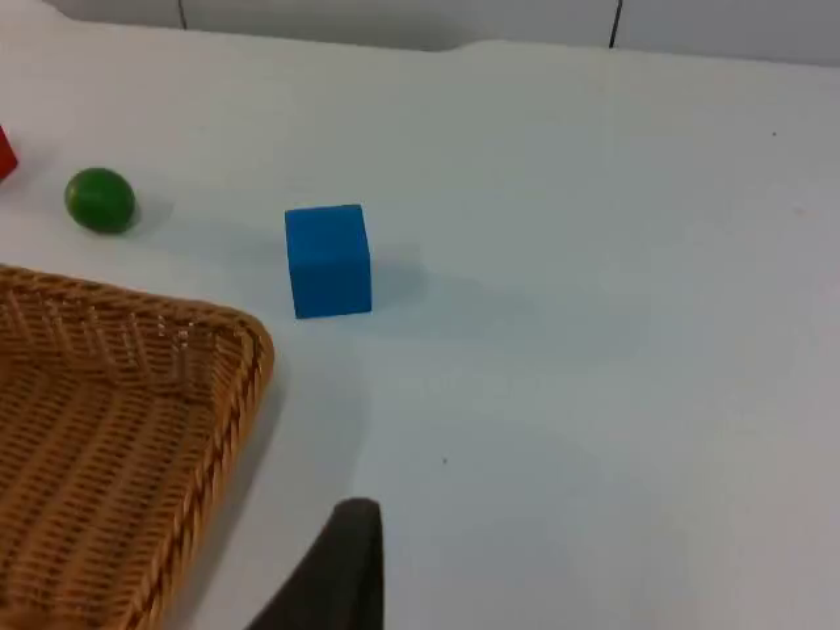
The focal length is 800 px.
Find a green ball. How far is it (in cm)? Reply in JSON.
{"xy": [100, 198], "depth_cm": 52.8}
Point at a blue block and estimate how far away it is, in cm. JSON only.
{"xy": [326, 260], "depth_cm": 47.9}
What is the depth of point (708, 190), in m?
0.603
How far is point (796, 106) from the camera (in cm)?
67.7
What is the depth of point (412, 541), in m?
0.415
